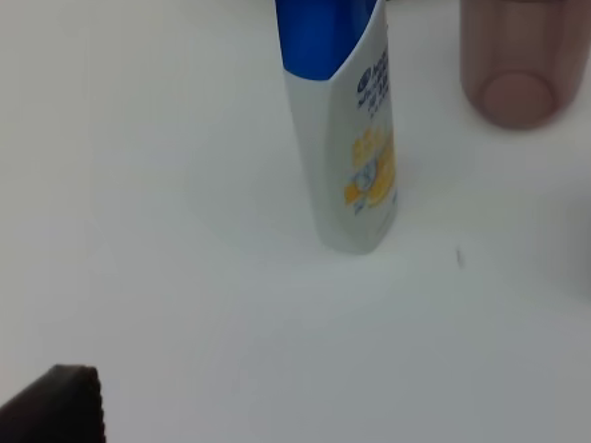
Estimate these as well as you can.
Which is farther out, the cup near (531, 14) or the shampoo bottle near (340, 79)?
the cup
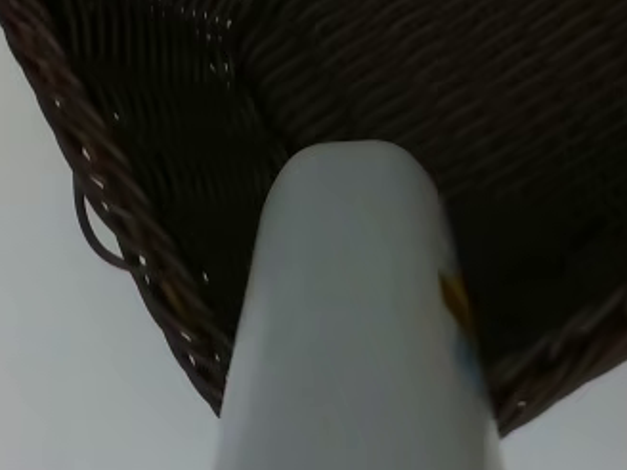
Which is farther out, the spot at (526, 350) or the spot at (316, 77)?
the spot at (316, 77)
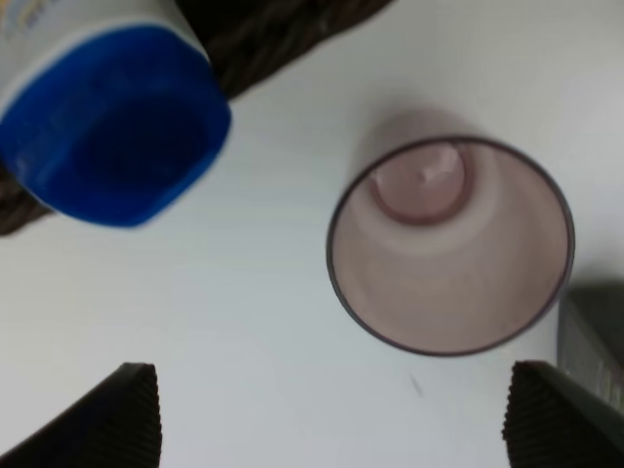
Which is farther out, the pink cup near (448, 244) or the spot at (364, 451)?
the spot at (364, 451)
